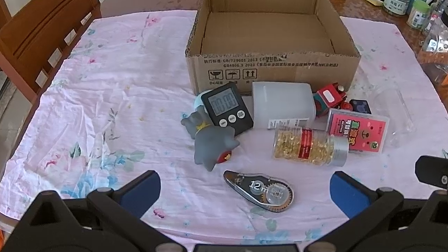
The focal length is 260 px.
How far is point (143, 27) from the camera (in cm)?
51.0
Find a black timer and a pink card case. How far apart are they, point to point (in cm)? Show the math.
Black timer: pixel (224, 104), depth ≈ 34.4 cm
Pink card case: pixel (364, 130), depth ≈ 31.9 cm
Gap in the image plane ≈ 18.8 cm
Depth gap = 34.4 - 31.9 = 2.5 cm
Distance = sqrt(gap in the image plane^2 + depth gap^2) = sqrt(18.8^2 + 2.5^2) = 19.0 cm
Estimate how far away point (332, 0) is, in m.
0.63
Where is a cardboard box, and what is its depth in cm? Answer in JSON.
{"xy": [249, 35], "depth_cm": 47.5}
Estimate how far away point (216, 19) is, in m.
0.51
